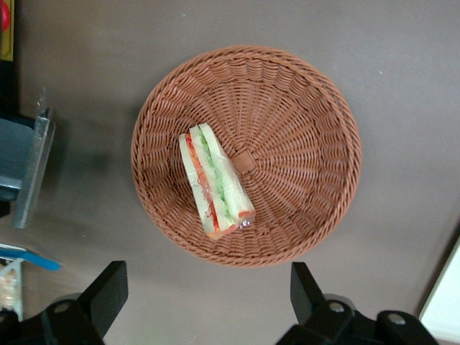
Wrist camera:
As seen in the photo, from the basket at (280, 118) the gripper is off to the left.
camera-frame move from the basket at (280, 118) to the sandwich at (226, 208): 7.1 cm to the left, 11.2 cm down and 6.1 cm back
